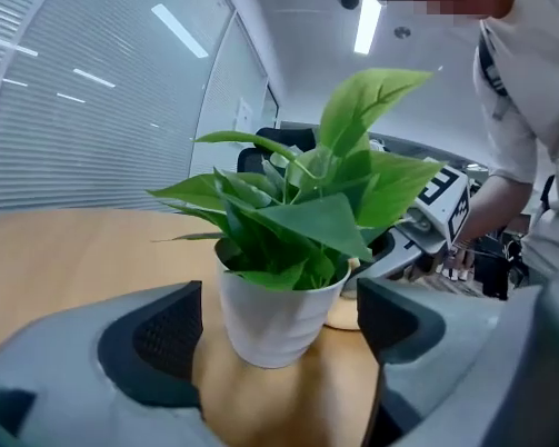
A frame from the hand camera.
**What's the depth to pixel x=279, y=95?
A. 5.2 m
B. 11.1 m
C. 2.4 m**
C.

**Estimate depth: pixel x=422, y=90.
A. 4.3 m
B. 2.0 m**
B.

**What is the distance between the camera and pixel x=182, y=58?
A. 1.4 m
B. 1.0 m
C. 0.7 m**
C.

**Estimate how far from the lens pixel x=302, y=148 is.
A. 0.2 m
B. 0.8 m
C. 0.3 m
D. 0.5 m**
B.

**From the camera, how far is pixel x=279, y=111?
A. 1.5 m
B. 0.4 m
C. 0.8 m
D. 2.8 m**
D.

